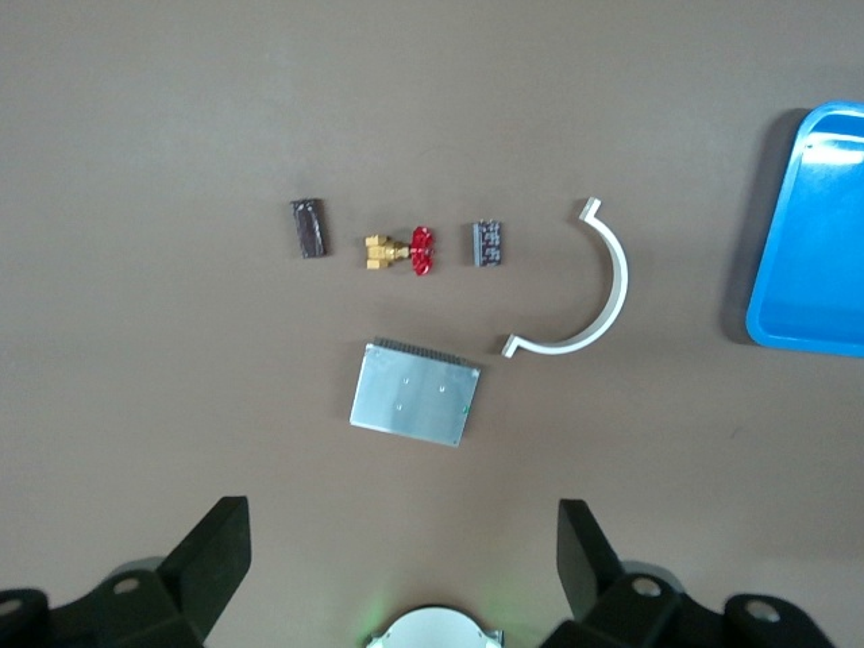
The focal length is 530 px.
Question: Robot, how far are your fingertips from the silver box at (415,392) in metres? No need to be exact.
Answer: roughly 0.43 meters

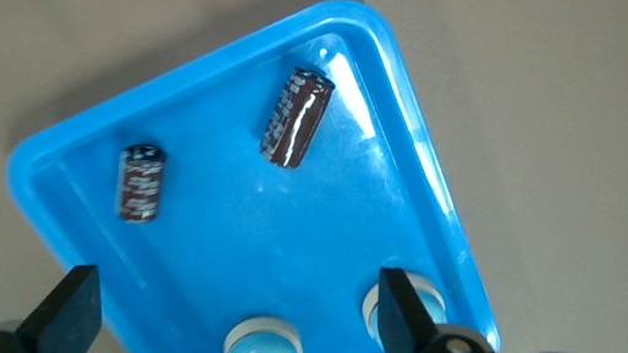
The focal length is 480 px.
Question: Robot, how far are your fingertips from the dark brown capacitor at (304,99) in metres? No need to be exact.
Answer: roughly 0.15 meters

